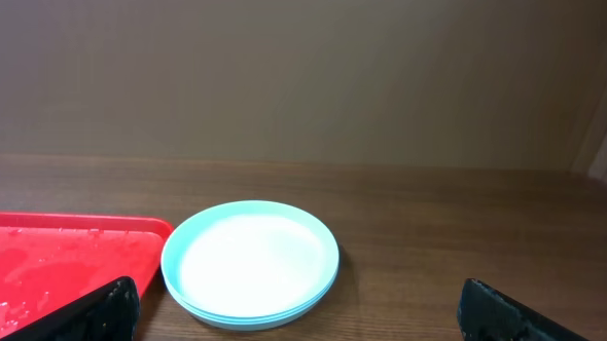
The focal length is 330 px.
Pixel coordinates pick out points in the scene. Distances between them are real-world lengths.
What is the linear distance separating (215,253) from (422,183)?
1.198 feet

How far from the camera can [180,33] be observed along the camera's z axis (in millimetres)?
535

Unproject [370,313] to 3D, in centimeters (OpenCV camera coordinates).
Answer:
(6.4, 13.6, 31.5)

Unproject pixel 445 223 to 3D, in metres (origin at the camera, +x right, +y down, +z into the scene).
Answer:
(0.196, 0.073, 0.461)

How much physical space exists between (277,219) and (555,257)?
0.34m

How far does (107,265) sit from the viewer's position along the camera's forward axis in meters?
0.36

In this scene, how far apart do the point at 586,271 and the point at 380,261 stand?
23.4 cm

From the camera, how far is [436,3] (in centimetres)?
51.6

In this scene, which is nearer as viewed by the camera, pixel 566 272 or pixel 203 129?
pixel 566 272

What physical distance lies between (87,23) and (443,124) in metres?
0.62

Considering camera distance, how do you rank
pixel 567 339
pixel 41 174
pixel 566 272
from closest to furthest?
pixel 567 339 < pixel 566 272 < pixel 41 174

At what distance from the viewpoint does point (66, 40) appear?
0.54 metres

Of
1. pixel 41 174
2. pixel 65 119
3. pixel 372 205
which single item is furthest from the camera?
pixel 65 119

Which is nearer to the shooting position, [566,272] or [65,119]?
[566,272]

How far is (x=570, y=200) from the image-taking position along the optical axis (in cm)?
52.9

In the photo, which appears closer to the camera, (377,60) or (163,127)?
(377,60)

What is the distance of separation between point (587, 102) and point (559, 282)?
39.2cm

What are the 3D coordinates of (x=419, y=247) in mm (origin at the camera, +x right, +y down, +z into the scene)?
(142, 94, 411)

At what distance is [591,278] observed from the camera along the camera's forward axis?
36.9 cm

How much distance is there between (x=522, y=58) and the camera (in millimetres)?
551

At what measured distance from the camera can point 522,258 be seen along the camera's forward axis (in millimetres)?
398

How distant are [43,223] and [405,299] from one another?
0.44 m

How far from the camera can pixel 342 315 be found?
0.31 meters
